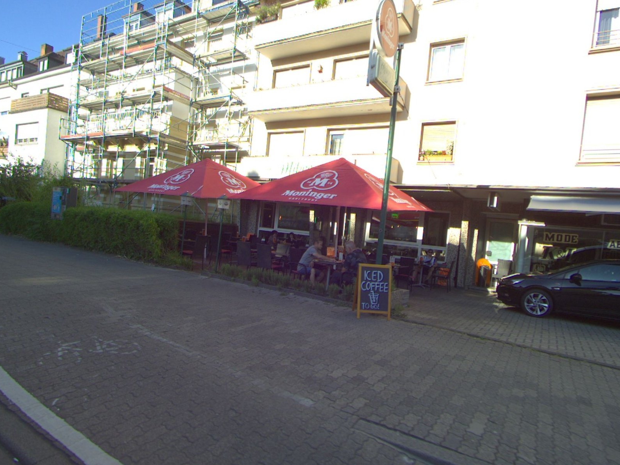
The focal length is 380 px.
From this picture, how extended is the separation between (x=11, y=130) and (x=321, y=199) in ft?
102

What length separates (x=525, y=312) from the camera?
9.15 meters

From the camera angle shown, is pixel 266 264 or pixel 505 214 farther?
pixel 505 214

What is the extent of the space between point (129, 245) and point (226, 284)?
395 centimetres

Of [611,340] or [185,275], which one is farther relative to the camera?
[185,275]

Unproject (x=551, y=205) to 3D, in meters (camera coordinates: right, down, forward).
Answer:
(5.57, -0.59, 8.77)

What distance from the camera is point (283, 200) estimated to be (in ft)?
27.4

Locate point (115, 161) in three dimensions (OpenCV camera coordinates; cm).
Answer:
(-957, -335, 1904)

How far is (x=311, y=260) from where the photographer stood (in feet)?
27.3

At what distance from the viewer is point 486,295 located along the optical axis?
467 inches

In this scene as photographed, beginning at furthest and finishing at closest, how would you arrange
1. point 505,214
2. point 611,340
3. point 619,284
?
point 505,214, point 619,284, point 611,340

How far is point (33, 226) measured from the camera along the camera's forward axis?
13.4 metres

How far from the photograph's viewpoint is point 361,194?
7974 mm

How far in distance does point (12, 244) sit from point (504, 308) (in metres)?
14.4

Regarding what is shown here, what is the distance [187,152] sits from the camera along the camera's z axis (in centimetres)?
2009

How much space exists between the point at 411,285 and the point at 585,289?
475cm

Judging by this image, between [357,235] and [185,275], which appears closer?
[185,275]

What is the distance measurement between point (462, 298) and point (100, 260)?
9.93m

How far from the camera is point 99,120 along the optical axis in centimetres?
2114

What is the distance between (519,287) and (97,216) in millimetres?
11235

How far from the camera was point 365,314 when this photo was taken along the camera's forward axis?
21.0 ft

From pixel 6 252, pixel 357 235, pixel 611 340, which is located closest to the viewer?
pixel 611 340

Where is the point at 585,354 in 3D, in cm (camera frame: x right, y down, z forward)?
(410, 174, 561)
